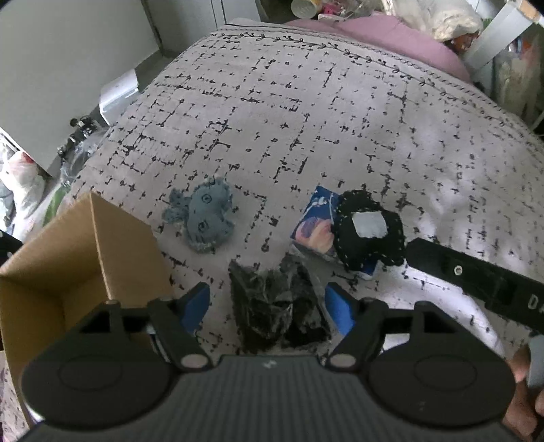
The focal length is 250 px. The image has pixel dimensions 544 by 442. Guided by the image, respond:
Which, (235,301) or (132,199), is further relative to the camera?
(132,199)

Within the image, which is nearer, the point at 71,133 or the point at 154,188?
the point at 154,188

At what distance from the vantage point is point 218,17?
2.697ft

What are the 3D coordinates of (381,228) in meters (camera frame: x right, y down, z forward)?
(0.080, 0.001, 0.167)

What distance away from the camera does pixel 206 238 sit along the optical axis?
208 millimetres

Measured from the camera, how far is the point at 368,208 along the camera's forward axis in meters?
0.181

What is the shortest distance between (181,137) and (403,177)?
0.798ft

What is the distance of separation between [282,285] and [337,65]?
0.947 feet

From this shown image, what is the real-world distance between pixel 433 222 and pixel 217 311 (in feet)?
0.686

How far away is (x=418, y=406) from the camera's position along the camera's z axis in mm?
39

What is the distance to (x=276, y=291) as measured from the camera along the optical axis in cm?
17.1

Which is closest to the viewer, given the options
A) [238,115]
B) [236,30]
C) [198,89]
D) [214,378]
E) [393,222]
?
[214,378]

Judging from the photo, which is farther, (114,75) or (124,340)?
(114,75)

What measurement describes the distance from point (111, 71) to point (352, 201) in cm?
136.6

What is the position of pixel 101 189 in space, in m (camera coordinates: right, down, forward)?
(-0.195, -0.043, 0.247)

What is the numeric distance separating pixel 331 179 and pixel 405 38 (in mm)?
367

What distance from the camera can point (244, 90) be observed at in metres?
0.280

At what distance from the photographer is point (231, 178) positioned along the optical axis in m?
0.243

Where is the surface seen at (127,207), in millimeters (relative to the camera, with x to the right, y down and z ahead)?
(-149, -21, 237)

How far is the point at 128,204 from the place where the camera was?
0.238 m

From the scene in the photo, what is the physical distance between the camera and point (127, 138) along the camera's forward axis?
0.269 meters

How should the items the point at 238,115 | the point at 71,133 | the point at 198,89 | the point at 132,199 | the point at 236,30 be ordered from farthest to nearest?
the point at 71,133
the point at 236,30
the point at 198,89
the point at 238,115
the point at 132,199

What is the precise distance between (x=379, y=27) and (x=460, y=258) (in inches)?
18.13
